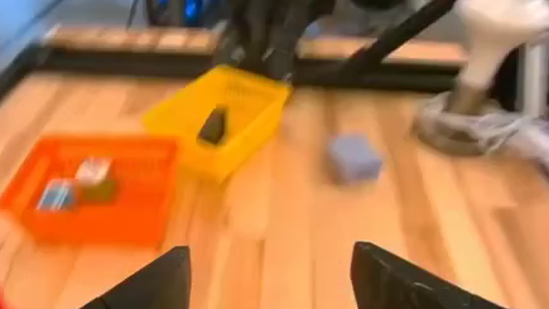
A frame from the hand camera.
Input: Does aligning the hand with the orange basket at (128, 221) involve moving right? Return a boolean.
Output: False
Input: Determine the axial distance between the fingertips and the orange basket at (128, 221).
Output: Approx. 23.3 centimeters.
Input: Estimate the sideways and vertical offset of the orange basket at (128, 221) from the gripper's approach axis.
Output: Left by 10.9 centimeters; down by 9.6 centimeters.
